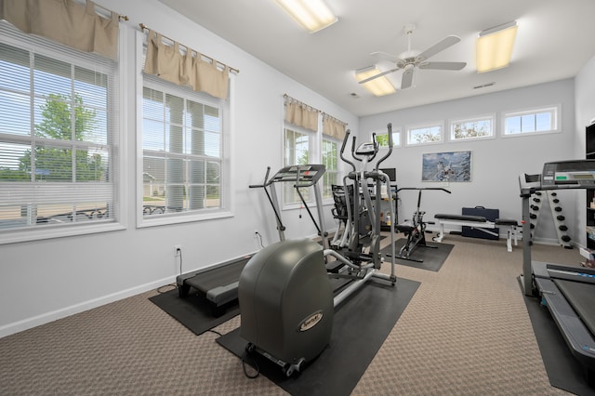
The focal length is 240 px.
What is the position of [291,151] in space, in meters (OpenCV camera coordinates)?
(-0.12, -0.92, 4.91)

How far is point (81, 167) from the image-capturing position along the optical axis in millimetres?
2314

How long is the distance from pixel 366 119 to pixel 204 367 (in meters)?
7.11

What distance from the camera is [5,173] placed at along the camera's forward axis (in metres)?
1.94

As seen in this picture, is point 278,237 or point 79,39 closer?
point 79,39

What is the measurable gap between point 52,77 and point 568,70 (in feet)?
24.1

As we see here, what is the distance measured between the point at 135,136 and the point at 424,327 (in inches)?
131

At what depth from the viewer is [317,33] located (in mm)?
3285

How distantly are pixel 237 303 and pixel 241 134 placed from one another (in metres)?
2.40

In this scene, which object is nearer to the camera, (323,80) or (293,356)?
(293,356)

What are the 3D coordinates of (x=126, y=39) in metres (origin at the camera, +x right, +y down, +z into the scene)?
(-1.73, -1.61, 2.49)

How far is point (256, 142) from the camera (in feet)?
13.0

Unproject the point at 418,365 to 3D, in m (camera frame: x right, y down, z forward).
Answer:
(0.80, 1.11, 1.61)

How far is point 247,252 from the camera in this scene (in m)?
3.80

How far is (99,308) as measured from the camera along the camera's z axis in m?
2.31

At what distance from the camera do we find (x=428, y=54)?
288cm

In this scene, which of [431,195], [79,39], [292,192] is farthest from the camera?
[431,195]

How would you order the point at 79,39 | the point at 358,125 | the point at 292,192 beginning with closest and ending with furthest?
the point at 79,39, the point at 292,192, the point at 358,125

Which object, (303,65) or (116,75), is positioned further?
(303,65)

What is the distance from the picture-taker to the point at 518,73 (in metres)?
4.43

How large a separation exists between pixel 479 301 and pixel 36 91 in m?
4.54

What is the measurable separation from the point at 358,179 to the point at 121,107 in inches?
103

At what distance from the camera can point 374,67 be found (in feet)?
13.1
